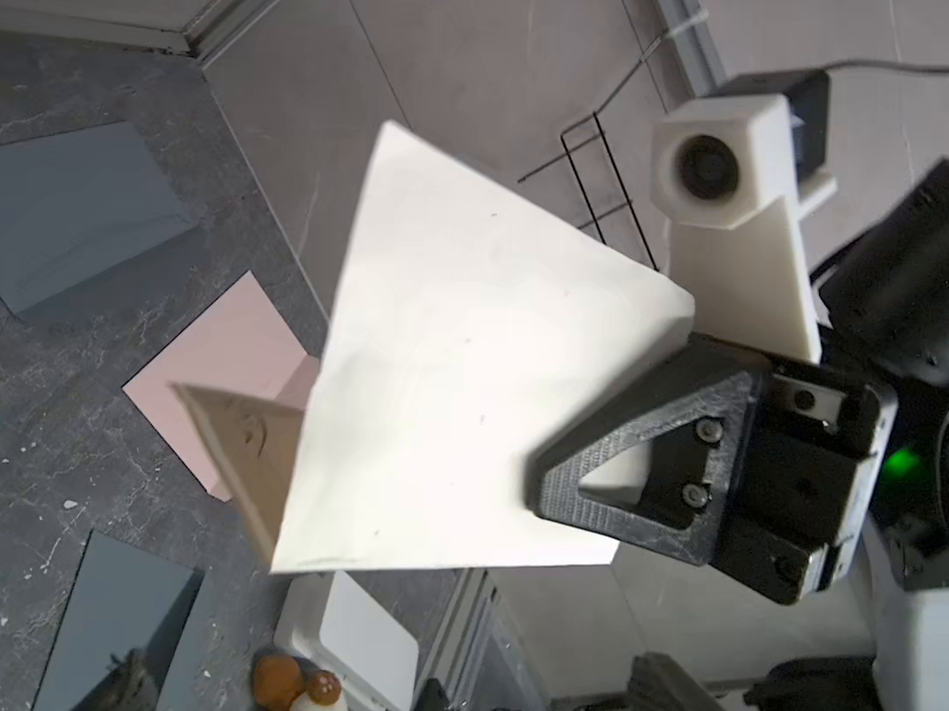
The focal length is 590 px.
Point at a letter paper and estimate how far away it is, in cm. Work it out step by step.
Pixel: (464, 390)
Edge pixels: (446, 568), (538, 206)
Size in pixels = sqrt((538 - 446)**2 + (568 - 206)**2) = 374 px
Physical size ~ 8.4 cm
Depth = focal length * physical size / size in pixels = 590 * 8.4 / 374 = 13.3 cm
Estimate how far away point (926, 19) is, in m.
0.509
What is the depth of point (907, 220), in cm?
21.2
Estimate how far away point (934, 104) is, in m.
0.525
